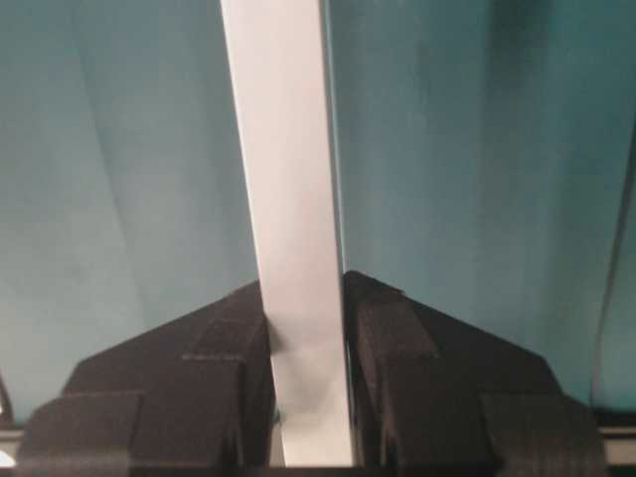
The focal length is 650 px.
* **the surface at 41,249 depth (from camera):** 0.463 m
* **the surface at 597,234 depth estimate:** 0.424 m
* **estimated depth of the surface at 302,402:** 0.129 m
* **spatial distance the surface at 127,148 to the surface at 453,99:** 0.210 m
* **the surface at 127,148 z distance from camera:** 0.421 m
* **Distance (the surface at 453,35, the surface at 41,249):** 0.316 m
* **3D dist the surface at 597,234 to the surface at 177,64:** 0.290 m
